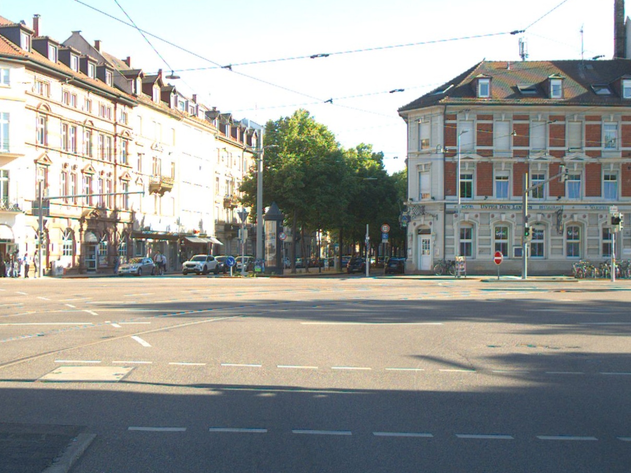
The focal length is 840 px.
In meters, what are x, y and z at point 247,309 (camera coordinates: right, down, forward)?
(-1.59, 1.64, 19.69)

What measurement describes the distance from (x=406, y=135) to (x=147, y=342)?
50.0 m

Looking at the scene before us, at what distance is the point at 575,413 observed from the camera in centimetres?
815

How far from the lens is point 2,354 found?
1102 cm

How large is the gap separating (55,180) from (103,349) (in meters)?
53.4

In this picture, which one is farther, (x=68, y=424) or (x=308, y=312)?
(x=308, y=312)

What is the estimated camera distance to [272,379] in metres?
9.64

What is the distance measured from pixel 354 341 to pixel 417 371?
2.93 metres

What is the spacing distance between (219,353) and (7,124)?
50.4 metres

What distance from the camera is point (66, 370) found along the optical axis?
383 inches

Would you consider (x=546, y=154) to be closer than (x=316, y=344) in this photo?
No

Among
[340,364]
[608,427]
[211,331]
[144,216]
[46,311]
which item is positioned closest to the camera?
[608,427]

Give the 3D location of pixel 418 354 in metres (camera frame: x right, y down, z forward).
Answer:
(1.48, 1.63, 12.24)

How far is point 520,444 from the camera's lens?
6.81m

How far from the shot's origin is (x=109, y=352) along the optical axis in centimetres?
1151

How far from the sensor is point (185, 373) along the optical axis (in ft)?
32.2

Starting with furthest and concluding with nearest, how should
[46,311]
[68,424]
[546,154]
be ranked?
[546,154] > [46,311] > [68,424]

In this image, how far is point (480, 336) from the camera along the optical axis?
1482 cm

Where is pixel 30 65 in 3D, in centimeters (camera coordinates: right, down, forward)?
(-1996, -1141, 5821)

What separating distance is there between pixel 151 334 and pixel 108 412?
6487 mm

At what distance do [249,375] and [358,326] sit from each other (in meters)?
6.62

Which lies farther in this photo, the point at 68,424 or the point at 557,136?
the point at 557,136

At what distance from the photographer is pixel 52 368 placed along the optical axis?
996 cm
